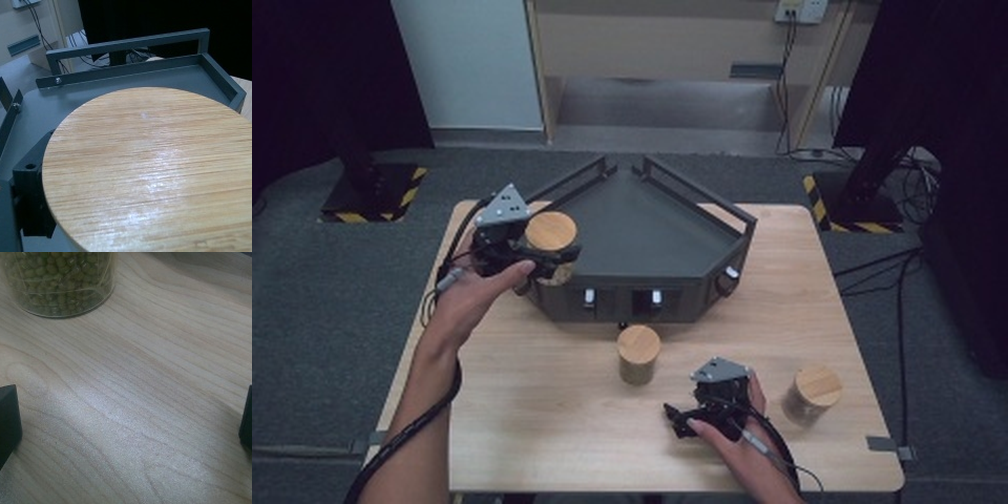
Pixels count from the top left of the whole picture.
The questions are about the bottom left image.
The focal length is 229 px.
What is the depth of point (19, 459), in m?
0.097
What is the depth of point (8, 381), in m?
0.114
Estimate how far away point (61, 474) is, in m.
0.094
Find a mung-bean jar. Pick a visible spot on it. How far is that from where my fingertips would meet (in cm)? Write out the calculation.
Where the fingertips would meet: at (127, 395), depth ≈ 11.2 cm
Mung-bean jar: at (56, 281), depth ≈ 11.3 cm
Ahead = object depth - fingertip depth = 11.3 - 11.2 = 0.1 cm
Right of the fingertips ≈ -3.5 cm
Down from the fingertips ≈ -5.7 cm
Distance = sqrt(ahead^2 + right^2 + down^2) = sqrt(0.1^2 + (-3.5)^2 + (-5.7)^2) = 6.7 cm
